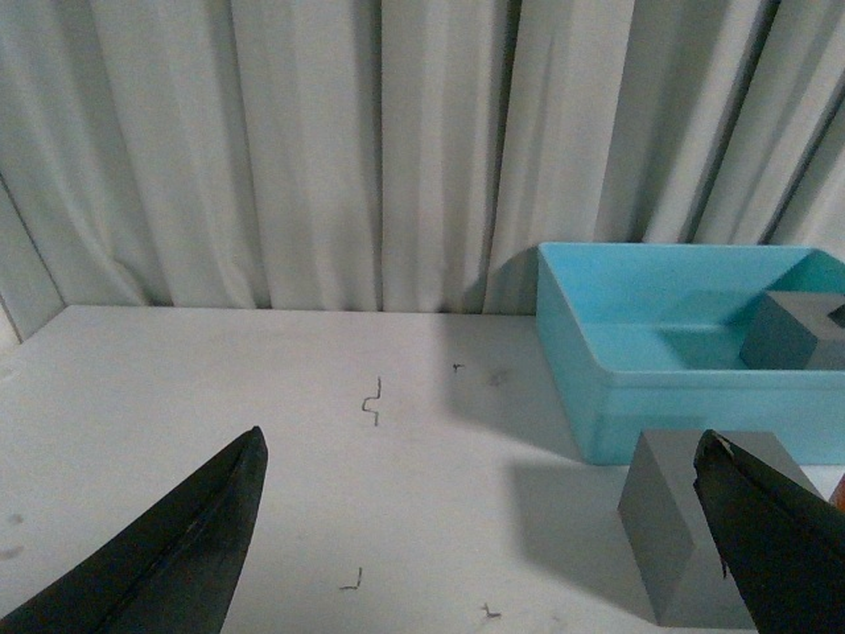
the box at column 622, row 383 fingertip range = 30.5 centimeters
